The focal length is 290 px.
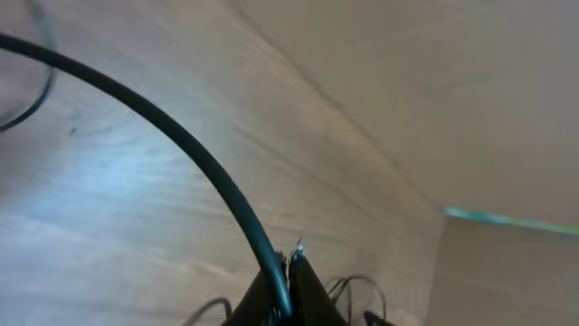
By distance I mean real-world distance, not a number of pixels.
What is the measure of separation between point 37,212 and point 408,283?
3.063 ft

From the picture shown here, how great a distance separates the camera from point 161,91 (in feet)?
1.275

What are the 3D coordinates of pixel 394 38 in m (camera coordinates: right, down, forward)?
(0.151, -0.181, 0.423)

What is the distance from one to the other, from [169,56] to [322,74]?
0.275 metres

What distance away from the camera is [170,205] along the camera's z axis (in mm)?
400

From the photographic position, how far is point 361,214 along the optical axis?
0.720 m

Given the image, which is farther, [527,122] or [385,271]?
[385,271]

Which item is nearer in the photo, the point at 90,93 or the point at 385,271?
the point at 90,93

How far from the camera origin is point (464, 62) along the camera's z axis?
0.425 metres

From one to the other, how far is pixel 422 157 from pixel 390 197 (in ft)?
0.481

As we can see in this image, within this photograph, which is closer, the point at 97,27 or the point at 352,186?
the point at 97,27

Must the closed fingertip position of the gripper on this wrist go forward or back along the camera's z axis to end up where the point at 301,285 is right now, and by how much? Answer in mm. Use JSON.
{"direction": "back", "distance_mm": 26}

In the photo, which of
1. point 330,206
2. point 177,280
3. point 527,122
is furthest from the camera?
point 330,206

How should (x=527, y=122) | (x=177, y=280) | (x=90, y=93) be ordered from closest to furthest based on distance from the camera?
(x=90, y=93)
(x=177, y=280)
(x=527, y=122)

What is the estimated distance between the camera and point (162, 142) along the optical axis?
1.283 feet

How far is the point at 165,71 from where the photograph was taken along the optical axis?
391 mm

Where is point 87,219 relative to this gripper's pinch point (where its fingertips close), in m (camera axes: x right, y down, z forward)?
(-0.233, 0.031, 0.240)

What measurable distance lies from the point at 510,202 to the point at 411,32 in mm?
684

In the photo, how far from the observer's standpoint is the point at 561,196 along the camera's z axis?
0.699 meters

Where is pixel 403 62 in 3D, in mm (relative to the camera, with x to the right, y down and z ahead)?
(177, -160, 460)

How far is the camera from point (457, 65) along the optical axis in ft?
1.426

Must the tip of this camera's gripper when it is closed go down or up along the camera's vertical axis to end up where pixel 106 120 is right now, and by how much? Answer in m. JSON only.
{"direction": "up", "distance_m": 0.084}

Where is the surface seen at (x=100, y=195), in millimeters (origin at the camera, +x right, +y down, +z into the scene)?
(-223, 37, 343)

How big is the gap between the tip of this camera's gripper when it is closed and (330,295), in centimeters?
61.4

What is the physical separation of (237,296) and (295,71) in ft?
1.347

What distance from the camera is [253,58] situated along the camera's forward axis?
489 millimetres

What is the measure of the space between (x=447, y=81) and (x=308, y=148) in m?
0.266
